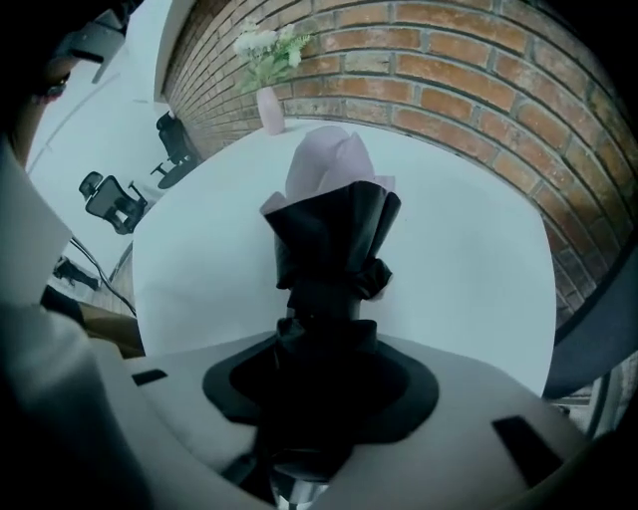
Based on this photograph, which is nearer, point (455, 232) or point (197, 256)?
point (455, 232)

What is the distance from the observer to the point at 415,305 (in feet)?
0.357

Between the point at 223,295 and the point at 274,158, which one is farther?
the point at 274,158

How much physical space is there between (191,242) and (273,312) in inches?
6.56

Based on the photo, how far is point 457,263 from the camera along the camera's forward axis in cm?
11.9

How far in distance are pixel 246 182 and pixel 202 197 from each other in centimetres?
9.6

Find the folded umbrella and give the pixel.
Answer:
(335, 238)

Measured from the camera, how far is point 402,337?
0.327 feet

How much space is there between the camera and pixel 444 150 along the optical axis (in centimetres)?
21.7

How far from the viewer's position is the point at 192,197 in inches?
9.26

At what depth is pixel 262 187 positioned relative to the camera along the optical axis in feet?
0.677

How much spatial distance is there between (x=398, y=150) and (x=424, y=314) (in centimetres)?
27.4

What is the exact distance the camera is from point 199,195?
0.232 m

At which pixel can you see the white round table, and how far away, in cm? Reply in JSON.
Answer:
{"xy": [198, 238], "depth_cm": 17.6}

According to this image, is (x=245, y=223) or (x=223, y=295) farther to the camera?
(x=245, y=223)

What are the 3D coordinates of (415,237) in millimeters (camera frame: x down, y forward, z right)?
(-19, 139, 98)

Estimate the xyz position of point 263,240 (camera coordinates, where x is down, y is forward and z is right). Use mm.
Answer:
(-17, 157, -62)

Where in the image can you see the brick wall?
(449, 81)

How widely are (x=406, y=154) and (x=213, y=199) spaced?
0.343m

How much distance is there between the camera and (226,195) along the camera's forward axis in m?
0.213
